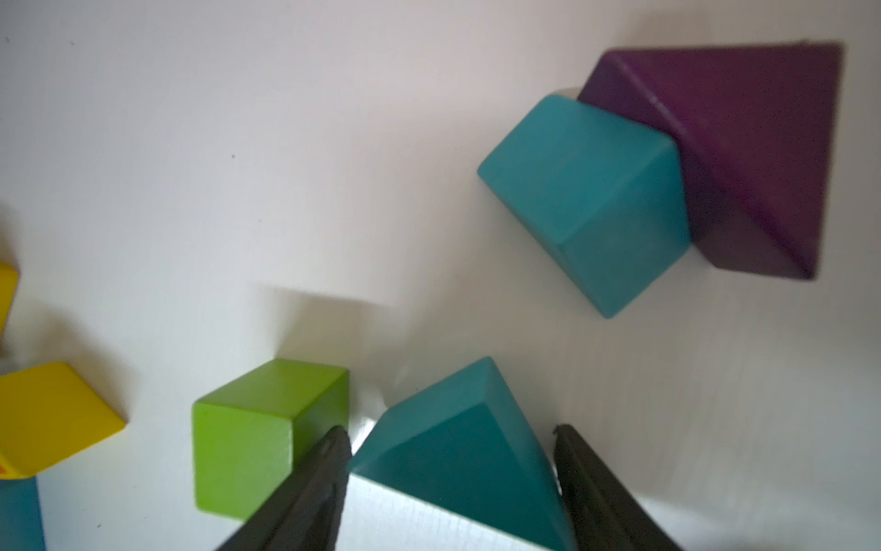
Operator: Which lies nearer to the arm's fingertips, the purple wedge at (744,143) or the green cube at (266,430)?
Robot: The green cube.
